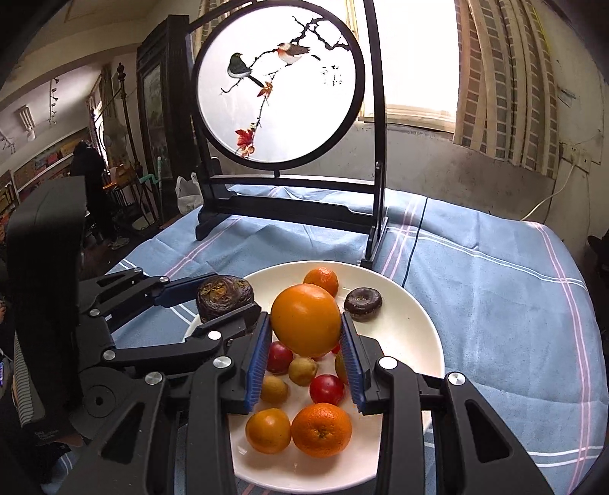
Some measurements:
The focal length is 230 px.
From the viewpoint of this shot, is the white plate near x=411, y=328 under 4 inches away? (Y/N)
N
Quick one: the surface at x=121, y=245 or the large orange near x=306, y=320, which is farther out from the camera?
the surface at x=121, y=245
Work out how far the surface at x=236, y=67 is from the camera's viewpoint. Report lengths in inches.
The surface at x=236, y=67 sits about 10.5 inches away.
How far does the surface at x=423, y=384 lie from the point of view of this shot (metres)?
That's 0.067 metres.
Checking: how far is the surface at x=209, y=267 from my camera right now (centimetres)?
Maybe 35.3 centimetres.
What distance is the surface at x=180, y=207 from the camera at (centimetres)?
The camera is 115.9 centimetres from the surface at x=180, y=207.
